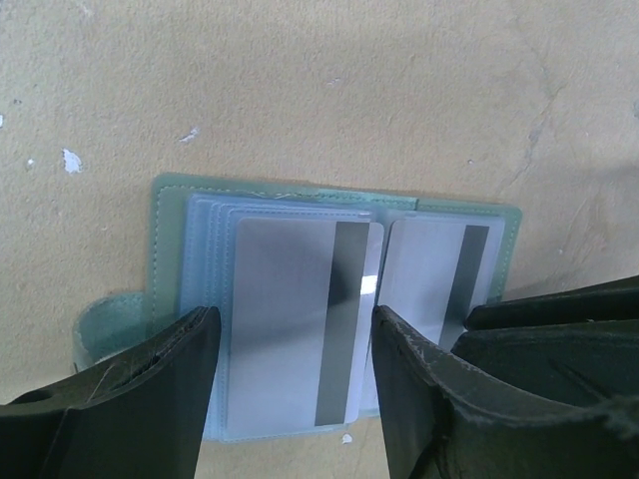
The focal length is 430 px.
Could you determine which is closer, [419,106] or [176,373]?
[176,373]

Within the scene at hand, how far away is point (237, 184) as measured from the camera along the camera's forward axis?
152 mm

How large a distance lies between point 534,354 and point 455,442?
0.346ft

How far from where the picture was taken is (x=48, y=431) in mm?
51

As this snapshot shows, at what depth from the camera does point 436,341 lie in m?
0.192

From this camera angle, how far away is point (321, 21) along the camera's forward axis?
0.148 meters

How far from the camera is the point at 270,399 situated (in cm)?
16.6

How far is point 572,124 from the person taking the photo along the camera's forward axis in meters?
0.202

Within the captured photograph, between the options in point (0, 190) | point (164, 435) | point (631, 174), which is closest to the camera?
point (164, 435)

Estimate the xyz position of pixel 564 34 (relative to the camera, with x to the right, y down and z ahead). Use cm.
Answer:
(10.7, -9.0, 18.7)

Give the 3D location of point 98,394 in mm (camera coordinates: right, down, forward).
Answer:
(-38, 26, 72)

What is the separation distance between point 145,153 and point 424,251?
113 millimetres

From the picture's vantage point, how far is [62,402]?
6.6 centimetres

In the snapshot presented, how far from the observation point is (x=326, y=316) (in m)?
0.165

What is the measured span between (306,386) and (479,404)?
4.35 inches

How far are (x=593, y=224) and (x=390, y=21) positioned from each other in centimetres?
15.5

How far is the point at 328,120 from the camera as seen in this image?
158mm

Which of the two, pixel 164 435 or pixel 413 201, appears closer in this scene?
pixel 164 435

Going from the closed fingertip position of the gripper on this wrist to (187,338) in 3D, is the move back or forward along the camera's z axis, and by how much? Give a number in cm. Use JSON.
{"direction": "back", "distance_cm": 4.0}

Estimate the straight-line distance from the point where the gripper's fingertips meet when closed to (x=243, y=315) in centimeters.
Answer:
2.0

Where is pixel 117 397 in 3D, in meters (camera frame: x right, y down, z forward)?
(-0.034, 0.026, 0.070)

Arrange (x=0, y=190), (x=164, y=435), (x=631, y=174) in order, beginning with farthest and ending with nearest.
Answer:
(x=631, y=174) → (x=0, y=190) → (x=164, y=435)

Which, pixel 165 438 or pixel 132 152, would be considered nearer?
pixel 165 438

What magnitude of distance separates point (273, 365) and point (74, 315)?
0.071 metres

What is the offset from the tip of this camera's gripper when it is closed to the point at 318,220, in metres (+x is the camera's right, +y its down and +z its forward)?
(0.008, -0.033, 0.008)

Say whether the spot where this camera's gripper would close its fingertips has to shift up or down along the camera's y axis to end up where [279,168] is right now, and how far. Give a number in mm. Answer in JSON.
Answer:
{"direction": "up", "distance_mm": 52}

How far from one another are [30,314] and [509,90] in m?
0.202
